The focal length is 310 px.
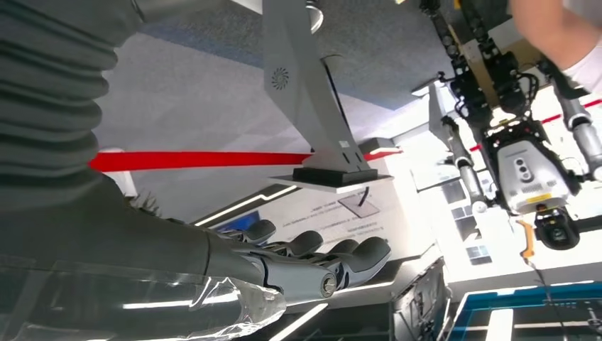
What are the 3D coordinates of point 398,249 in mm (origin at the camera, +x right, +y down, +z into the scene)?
(1570, 1214, 4891)

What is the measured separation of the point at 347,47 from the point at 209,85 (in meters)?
1.01

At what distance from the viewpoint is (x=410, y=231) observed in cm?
477.6

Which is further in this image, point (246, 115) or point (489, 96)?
point (246, 115)

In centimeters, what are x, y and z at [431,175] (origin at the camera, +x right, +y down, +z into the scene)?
(216.8, 2.0, 506.3)

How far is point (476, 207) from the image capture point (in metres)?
1.75

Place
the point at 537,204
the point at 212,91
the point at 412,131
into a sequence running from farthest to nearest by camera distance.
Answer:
the point at 412,131
the point at 212,91
the point at 537,204

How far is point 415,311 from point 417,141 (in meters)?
3.27

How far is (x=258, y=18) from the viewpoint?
161.8cm

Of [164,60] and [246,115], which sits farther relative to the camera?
[246,115]

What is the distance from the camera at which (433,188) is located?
5045 millimetres

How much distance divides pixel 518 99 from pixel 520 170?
375mm

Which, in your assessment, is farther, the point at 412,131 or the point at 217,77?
the point at 412,131

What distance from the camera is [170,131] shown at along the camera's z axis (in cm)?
266.8

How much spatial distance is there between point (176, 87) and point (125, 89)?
0.30m

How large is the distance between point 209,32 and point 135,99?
2.497 ft

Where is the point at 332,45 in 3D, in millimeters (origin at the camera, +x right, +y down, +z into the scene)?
(220, -885, 2098)

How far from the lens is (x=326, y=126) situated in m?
1.17

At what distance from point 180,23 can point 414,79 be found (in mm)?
2509

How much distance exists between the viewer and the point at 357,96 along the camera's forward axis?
319.1cm

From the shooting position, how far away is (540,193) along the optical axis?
5.046 ft

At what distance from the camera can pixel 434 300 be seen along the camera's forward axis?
121.52 inches

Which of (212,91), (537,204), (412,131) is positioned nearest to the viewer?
(537,204)
